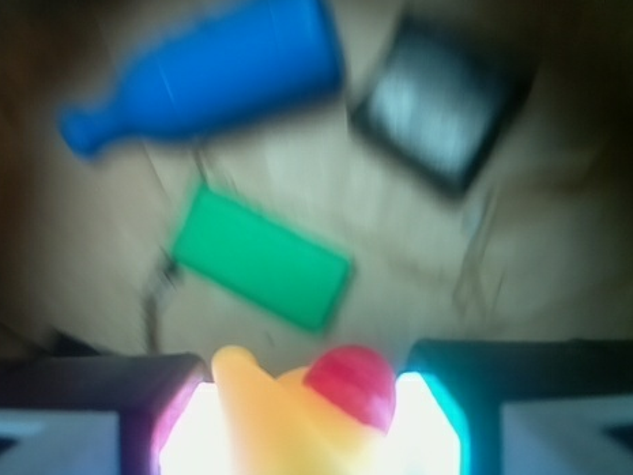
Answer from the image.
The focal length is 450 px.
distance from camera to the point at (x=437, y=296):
16 centimetres
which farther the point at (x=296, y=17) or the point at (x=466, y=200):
The point at (x=466, y=200)
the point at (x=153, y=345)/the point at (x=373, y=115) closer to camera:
The point at (x=373, y=115)
